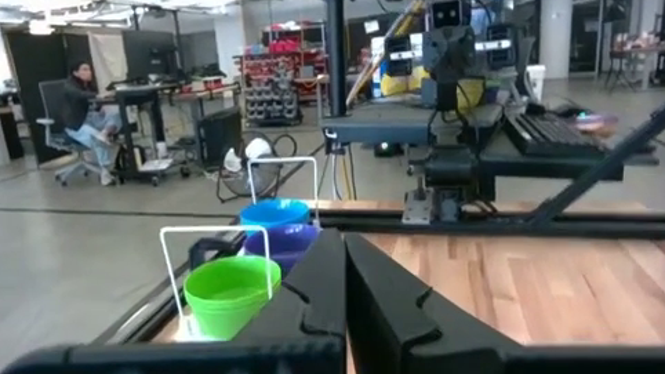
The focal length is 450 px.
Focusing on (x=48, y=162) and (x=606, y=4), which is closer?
(x=606, y=4)

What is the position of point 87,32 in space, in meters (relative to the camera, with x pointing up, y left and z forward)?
(1.615, 2.563, 4.458)

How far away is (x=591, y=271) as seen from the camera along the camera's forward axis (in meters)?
0.56

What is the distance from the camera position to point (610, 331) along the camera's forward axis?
1.510 feet

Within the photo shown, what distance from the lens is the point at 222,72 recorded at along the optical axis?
187.36 inches

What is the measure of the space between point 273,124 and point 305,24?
43.84 inches

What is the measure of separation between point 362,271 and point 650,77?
4.90 m

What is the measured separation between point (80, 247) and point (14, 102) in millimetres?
2878

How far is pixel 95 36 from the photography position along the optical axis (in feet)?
14.64

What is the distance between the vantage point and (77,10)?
15.267 ft

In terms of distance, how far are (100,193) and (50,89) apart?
1.13m

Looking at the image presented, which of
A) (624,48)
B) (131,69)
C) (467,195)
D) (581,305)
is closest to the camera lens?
(581,305)

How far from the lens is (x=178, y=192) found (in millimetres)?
3854

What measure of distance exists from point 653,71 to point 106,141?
16.532 feet

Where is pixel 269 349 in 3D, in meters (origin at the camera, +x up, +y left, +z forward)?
(-0.013, 0.005, 0.037)

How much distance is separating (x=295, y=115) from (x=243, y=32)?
3.593ft

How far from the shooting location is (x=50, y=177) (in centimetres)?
467.5

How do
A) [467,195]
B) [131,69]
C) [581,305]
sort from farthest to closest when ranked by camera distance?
[131,69], [467,195], [581,305]

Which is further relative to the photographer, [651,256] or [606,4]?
[606,4]

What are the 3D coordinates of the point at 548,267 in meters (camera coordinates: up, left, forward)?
(-0.100, -0.271, 0.579)

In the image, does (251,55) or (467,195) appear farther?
(251,55)

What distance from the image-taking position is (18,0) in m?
4.43

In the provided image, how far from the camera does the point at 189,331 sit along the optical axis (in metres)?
0.54
